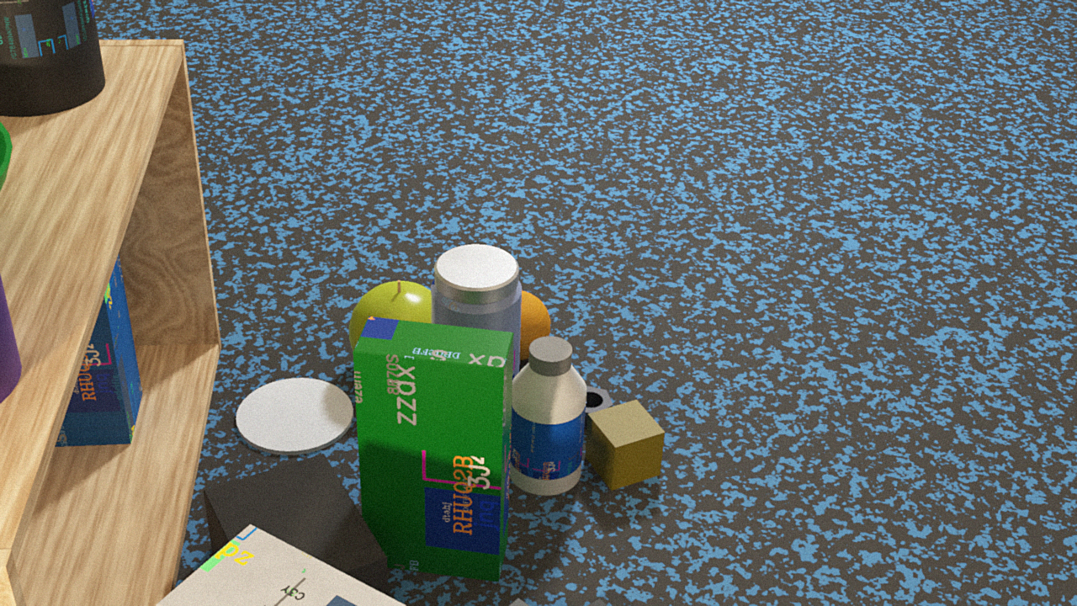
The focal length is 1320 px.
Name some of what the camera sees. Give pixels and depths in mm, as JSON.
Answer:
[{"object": "coaster", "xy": [294, 416], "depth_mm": 1022}, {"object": "bottle", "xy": [547, 420], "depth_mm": 924}]

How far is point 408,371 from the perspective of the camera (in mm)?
801

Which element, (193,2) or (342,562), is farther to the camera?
(193,2)

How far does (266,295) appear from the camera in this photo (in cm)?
116.3

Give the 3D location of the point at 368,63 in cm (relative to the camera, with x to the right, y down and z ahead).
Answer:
(-20.2, -28.5, 157.3)

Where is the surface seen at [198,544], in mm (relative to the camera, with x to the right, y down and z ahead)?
(-234, 167, 911)

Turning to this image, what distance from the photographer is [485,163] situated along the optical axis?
1.378 m

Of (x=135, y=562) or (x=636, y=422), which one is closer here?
(x=135, y=562)

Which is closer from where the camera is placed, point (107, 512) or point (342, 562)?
point (342, 562)

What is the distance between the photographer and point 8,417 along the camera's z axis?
0.597m

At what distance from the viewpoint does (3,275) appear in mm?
691

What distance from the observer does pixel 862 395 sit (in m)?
1.076

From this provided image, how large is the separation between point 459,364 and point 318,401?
0.279m

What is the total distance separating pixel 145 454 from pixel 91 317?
0.327m

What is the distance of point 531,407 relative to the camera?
0.922 m

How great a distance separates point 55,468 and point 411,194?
1.589ft

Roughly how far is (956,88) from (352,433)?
920mm

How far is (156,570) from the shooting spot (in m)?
0.877
